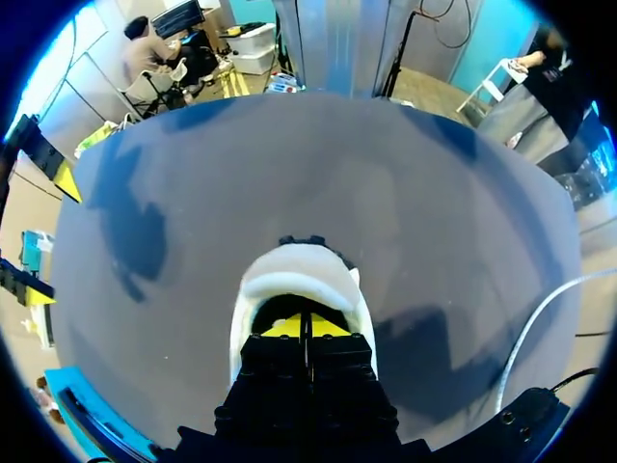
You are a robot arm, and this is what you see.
Answer this for the image: point x=379, y=284 closer to the camera than point x=311, y=166? (Y/N) Answer: Y.
Answer this for the image: point x=444, y=308 closer to the camera than point x=388, y=156? (Y/N) Answer: Y.
Answer this for the image: point x=350, y=147 closer to the camera than point x=181, y=114? (Y/N) Answer: Y.
I'd like the distance from the camera to point x=227, y=219. Answer: 213 millimeters.
Please compute the straight-line distance between point x=350, y=147 and point x=181, y=114. Answer: 310 millimeters.
Determine the distance from point x=379, y=284 to point x=388, y=156. Answer: 150 millimeters.
